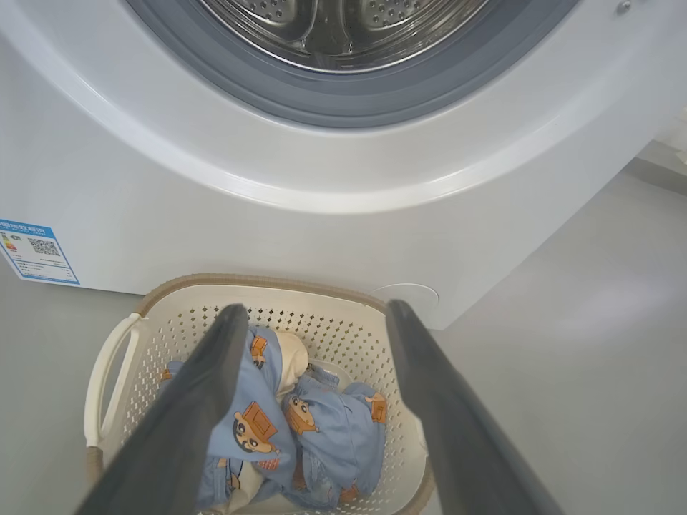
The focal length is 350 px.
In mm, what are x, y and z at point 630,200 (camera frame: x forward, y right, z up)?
(1144, 909, 180)

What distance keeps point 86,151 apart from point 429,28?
10.85 inches

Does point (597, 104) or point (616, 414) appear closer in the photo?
point (597, 104)

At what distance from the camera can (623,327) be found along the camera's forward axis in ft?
2.405

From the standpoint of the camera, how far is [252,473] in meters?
0.326

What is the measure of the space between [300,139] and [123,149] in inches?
5.44

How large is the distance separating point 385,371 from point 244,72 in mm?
326

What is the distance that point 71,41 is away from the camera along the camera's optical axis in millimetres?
212

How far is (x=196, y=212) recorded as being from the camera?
1.059 ft

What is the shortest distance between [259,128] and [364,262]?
0.188 m

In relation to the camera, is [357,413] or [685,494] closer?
[357,413]

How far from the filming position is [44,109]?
0.766ft

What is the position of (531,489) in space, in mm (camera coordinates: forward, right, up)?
(59, 31, -38)

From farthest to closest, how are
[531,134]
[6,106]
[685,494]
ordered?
[685,494]
[531,134]
[6,106]

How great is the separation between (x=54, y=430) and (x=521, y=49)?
52.6 centimetres

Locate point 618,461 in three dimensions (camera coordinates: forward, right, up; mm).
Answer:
(529, 402, -299)

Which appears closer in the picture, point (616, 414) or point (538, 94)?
point (538, 94)

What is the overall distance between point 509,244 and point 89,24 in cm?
41.2

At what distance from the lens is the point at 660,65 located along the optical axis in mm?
250

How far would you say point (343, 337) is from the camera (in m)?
0.433

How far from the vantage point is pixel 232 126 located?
27.6cm

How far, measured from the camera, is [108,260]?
0.366 m

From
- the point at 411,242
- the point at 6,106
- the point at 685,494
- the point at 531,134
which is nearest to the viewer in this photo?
the point at 6,106
